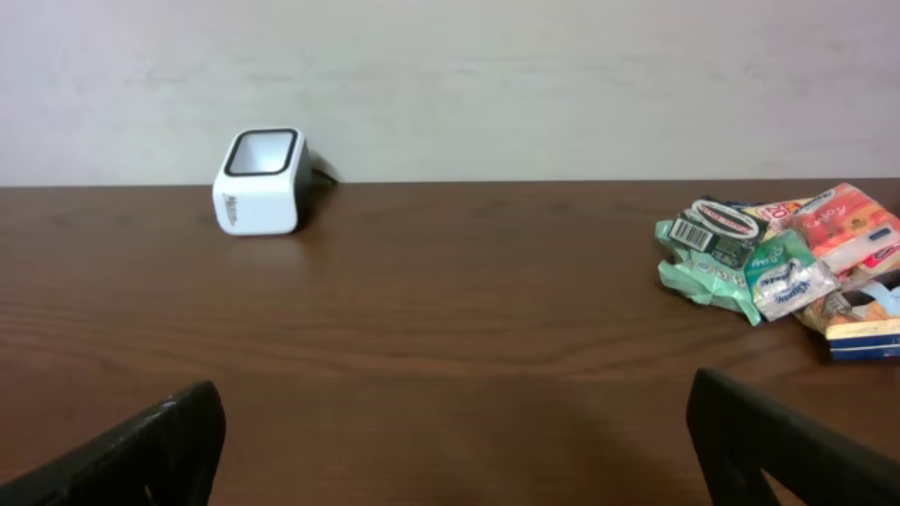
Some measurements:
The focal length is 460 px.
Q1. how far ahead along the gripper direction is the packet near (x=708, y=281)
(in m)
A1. 0.254

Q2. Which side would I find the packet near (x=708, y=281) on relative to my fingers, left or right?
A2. right

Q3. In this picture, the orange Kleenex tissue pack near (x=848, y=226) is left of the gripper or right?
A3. right

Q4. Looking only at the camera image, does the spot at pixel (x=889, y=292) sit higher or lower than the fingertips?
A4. higher

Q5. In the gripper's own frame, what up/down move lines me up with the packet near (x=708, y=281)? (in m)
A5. 0.104 down

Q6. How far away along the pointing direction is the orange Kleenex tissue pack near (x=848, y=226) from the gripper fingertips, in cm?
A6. 26.0

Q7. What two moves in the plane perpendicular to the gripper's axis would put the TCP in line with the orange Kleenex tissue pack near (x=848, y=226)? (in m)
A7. 0.313 to the right; 0.058 down

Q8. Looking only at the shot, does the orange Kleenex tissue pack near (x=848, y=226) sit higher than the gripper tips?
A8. yes

